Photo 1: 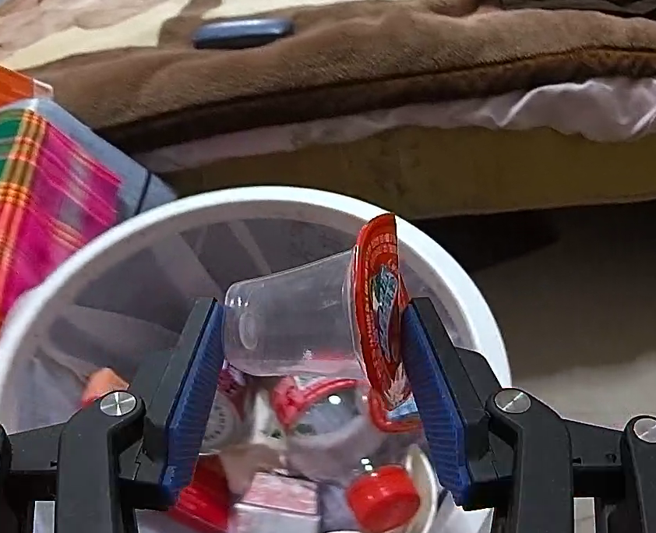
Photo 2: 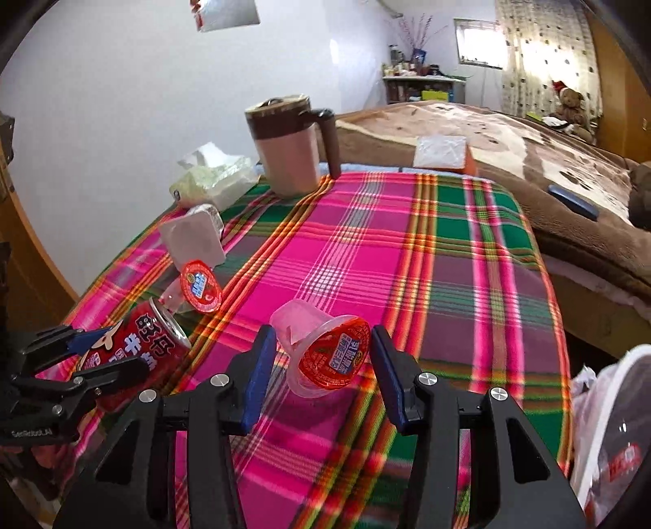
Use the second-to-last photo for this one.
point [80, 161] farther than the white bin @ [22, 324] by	0.22 metres
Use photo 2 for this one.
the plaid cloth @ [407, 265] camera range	0.20 metres
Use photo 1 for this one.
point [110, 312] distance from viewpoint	0.26 metres
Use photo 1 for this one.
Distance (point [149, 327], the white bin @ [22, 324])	0.09 metres
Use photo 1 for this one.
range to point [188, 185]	0.57 metres
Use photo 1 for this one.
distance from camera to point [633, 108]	0.48 metres
